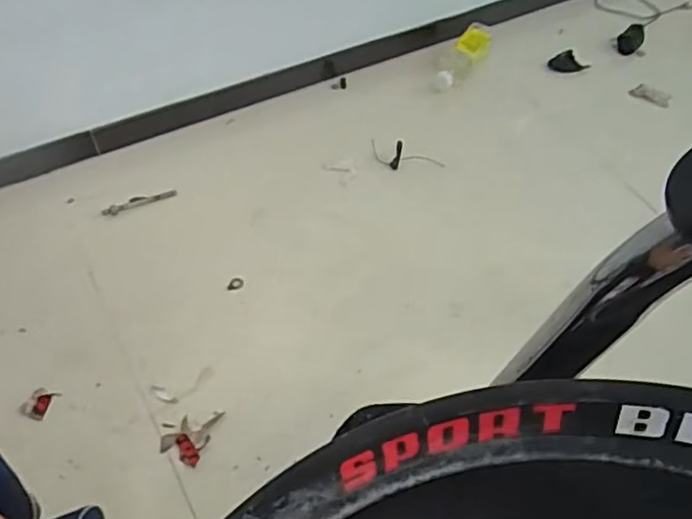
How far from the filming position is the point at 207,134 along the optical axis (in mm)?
1108

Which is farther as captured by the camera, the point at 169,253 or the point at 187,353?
the point at 169,253

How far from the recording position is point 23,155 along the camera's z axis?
1.008m

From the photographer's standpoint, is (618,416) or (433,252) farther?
(433,252)

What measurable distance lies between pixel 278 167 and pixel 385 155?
17.2cm

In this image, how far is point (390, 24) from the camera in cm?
128.6

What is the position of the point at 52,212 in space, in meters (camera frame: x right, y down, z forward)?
(-0.440, -0.071, 1.002)

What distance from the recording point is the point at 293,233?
0.982m

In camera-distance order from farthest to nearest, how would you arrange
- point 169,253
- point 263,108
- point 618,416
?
point 263,108 → point 169,253 → point 618,416

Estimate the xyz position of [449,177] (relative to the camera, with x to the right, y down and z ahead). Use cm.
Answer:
(16.9, -13.4, 109.1)

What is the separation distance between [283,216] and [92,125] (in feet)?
1.075

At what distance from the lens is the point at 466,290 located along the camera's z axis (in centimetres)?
95.5

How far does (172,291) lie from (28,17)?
0.389 meters

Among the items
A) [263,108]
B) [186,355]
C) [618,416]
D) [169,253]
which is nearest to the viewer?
[618,416]

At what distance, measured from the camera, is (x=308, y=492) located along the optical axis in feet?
1.001

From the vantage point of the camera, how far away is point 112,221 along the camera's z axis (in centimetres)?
100.0

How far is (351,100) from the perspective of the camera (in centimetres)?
122.2

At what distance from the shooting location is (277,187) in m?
1.027

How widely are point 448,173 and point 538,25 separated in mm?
395

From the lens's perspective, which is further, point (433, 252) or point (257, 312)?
point (433, 252)

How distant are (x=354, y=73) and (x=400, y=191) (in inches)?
10.87

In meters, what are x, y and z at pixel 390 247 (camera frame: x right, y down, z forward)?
(0.067, -0.018, 1.002)

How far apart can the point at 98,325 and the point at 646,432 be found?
77.3 centimetres
